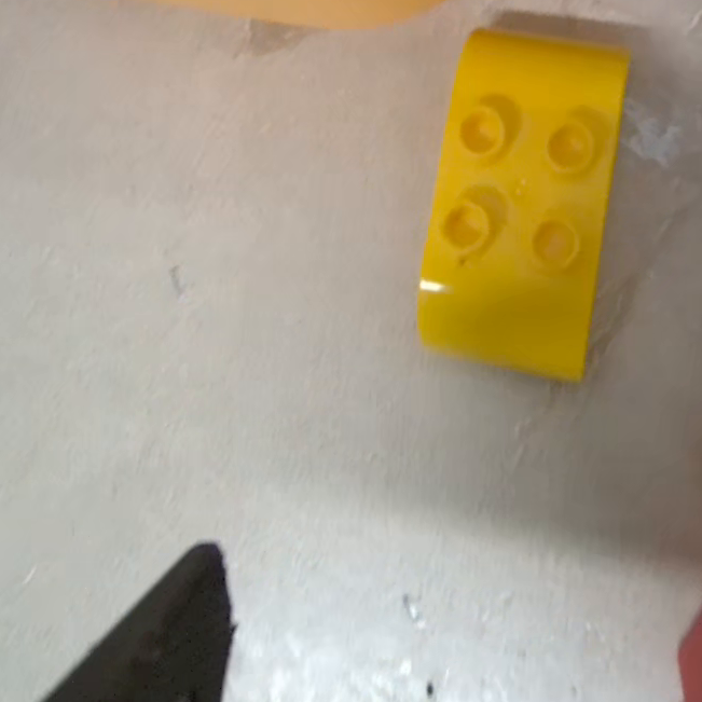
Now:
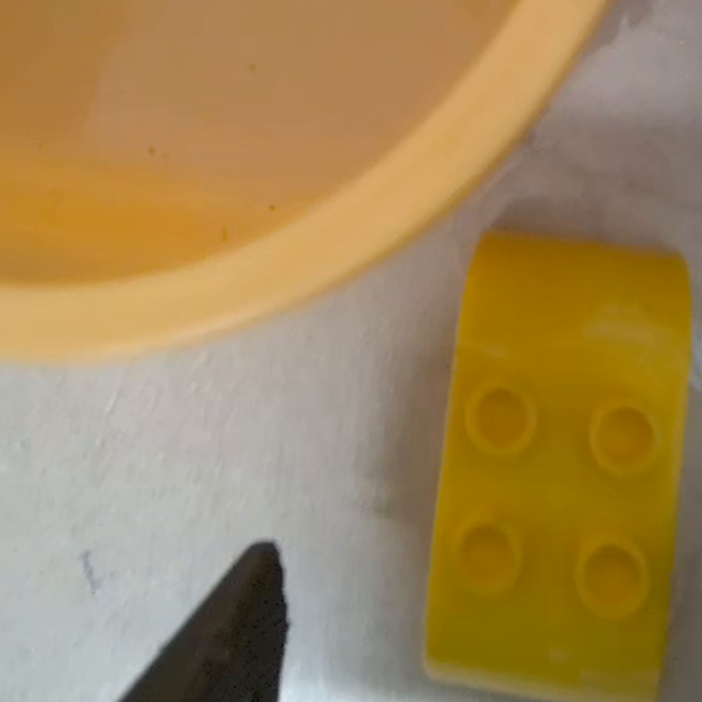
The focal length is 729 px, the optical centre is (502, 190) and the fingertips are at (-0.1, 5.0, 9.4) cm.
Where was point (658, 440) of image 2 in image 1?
[594, 148]
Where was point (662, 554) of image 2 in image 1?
[592, 236]
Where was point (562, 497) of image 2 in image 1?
[522, 192]
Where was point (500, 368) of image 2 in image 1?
[482, 103]
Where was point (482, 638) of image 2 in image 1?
[460, 297]
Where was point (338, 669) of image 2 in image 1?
[358, 352]
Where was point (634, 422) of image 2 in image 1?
[578, 134]
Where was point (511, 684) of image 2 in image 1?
[481, 352]
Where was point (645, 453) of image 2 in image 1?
[584, 156]
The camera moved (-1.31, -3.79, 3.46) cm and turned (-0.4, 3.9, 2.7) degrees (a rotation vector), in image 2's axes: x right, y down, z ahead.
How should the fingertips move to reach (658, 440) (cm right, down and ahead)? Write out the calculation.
In image 1: (594, 148)
Lens distortion: small
With the camera's turn undone = (594, 148) rotated by (0.4, -3.9, -2.7) degrees = (542, 140)
Parallax in y = 140 - 440 = -300 px
Pixels from centre = 140 - 190 = -50 px
Depth = (focal length × move down - pixels from centre × move ahead) / parallax = (729 × (-3.79) - (-50) × 3.46) / (-300) = (-2762.91 - (-173)) / (-300) = -2589.91 / (-300) = 8.6 cm
Right of the camera ≈ 1.8 cm
Down from the camera ≈ 2.8 cm
Offset = (right, down, depth) - fingertips = (1.8, 2.8, 8.6) - (-0.1, 5.0, 9.4) = (1.9, -2.2, -0.8) cm
If I closed now, would that point be between the fingertips? no
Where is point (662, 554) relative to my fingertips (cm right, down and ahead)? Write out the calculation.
In image 1: (592, 236)
Lens distortion: small
With the camera's turn undone = (592, 236) rotated by (0.4, -3.9, -2.7) degrees = (544, 228)
Parallax in y = 228 - 554 = -326 px
Pixels from centre = 228 - 190 = 38 px
Depth = (focal length × move down - pixels from centre × move ahead) / parallax = (729 × (-3.79) - 38 × 3.46) / (-326) = (-2762.91 - 131.48) / (-326) = -2894.39 / (-326) = 8.9 cm
Right of the camera ≈ 1.9 cm
Down from the camera ≈ 4.1 cm
Offset = (right, down, depth) - fingertips = (1.9, 4.1, 8.9) - (-0.1, 5.0, 9.4) = (2.0, -0.9, -0.5) cm
If I closed now, would that point be between the fingertips? maybe
